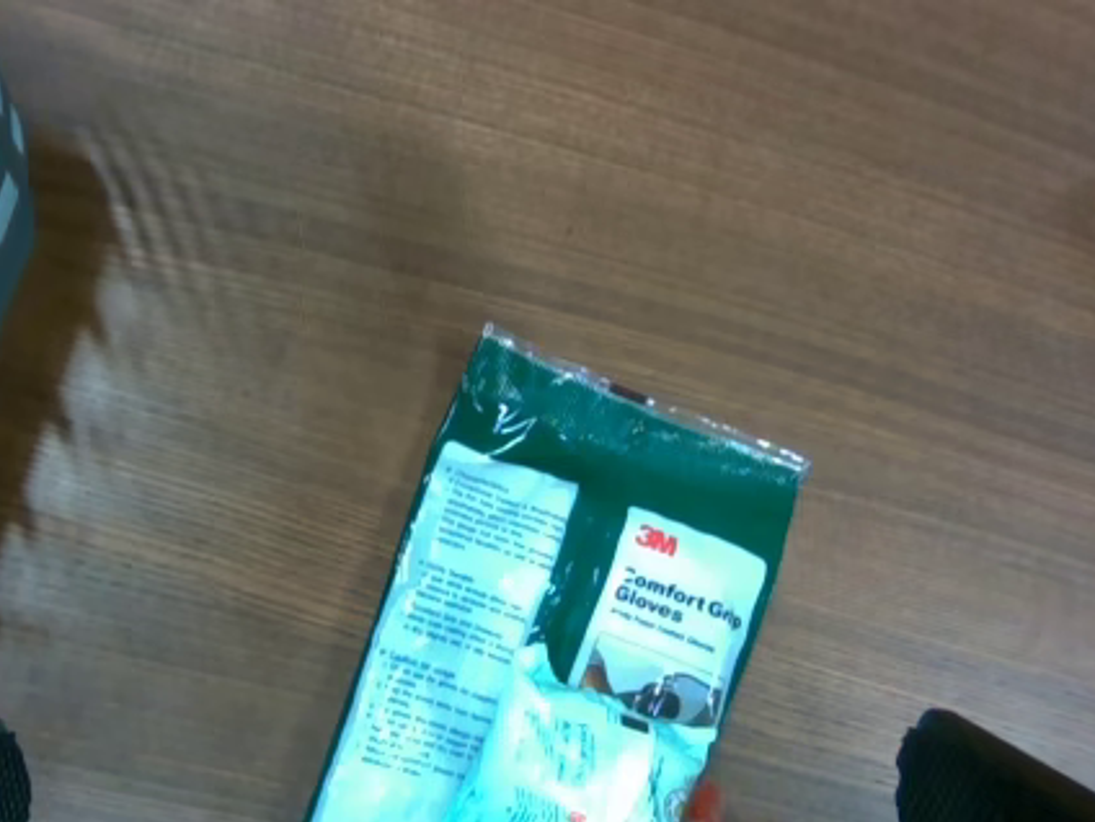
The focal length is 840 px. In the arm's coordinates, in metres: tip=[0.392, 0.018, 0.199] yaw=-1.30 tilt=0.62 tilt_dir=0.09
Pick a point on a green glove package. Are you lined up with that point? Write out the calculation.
Green glove package: at (592, 546)
Spot straight below the gripper: (391, 648)
Gap right in the image ≈ 0.070 m
Gap up in the image ≈ 0.036 m
Image right, in the arm's axes = (cos(yaw), sin(yaw)) = (cos(-1.30), sin(-1.30)) = (0.267, -0.964)
Image up, in the arm's axes = (-sin(yaw), cos(yaw)) = (0.964, 0.267)
Move = gap right × image right + gap up × image up = 0.070 × (0.267, -0.964) + 0.036 × (0.964, 0.267) = (0.053, -0.058) m
Target = tip + move = (0.392, 0.018) + (0.053, -0.058) = (0.445, -0.040) m
Distance to move = √(0.053² + (-0.058)²) = 0.079 m
Lined up (within 0.02 m)? 0.079 ≥ 0.02, so no
